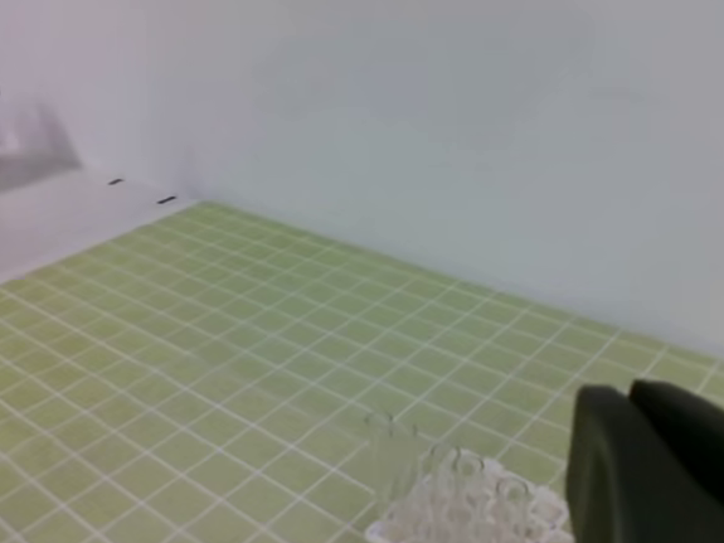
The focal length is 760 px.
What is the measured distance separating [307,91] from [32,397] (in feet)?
1.568

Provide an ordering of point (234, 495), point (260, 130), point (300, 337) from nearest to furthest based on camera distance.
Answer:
point (234, 495)
point (300, 337)
point (260, 130)

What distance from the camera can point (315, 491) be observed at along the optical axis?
59.3 cm

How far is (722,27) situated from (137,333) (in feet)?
2.041

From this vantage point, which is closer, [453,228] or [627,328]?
[627,328]

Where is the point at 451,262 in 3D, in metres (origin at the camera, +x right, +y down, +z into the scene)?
(0.106, -0.010, 0.909)

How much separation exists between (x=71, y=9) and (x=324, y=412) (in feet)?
2.821

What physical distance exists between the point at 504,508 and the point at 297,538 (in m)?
0.157

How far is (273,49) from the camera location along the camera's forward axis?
95.6cm

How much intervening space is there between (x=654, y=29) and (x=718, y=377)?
318 mm

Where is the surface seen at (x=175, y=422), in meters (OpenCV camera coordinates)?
(-0.166, 0.134, 0.675)

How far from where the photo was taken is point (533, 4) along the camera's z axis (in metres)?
0.724

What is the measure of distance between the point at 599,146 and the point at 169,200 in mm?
695

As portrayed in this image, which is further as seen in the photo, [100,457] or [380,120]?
[380,120]

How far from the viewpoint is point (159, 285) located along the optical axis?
920 mm

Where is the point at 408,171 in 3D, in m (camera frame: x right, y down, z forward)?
(0.054, -0.116, 0.895)

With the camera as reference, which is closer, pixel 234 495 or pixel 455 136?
pixel 234 495

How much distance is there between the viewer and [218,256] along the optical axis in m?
0.988

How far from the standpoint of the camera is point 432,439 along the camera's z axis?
64.5cm

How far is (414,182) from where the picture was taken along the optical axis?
0.895 metres

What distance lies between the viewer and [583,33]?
0.706 metres

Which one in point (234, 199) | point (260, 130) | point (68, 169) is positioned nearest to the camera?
point (260, 130)

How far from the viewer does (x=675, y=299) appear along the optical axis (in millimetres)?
758
